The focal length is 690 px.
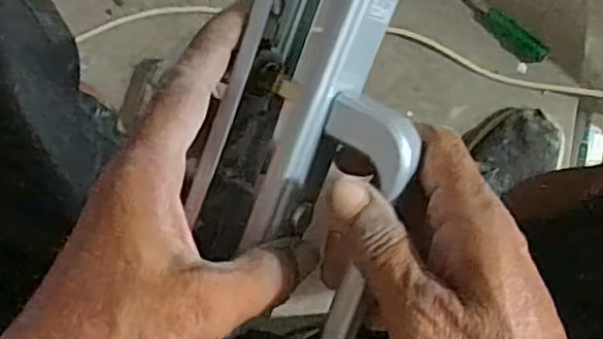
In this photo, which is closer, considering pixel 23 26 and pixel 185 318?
pixel 185 318

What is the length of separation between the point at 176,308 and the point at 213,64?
101 mm

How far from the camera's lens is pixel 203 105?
11.61 inches

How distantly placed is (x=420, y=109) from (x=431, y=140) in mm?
598

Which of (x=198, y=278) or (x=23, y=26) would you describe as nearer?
(x=198, y=278)

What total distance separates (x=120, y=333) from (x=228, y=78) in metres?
0.115

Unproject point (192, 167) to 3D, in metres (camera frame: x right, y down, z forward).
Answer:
(-0.049, -0.001, 0.320)

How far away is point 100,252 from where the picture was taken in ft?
0.874

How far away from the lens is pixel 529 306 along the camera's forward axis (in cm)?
25.1

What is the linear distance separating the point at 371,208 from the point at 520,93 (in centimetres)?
65.1

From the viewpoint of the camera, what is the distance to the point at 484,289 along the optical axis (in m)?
0.246

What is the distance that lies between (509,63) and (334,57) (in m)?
0.649

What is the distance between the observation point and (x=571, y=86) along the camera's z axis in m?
0.828

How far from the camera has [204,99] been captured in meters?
0.294

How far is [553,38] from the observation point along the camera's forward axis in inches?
34.03

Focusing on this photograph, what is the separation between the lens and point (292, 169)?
29.5 cm

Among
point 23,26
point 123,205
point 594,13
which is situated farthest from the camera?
point 594,13

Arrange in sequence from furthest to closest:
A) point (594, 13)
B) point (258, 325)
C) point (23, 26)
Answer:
point (594, 13) → point (23, 26) → point (258, 325)

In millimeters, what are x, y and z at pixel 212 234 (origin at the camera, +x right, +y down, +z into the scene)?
(-44, 32, 350)

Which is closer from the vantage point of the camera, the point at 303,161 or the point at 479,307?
the point at 479,307

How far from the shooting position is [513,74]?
0.869 metres

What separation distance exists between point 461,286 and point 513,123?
0.631m

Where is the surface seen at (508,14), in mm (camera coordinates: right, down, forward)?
(267, -200, 875)
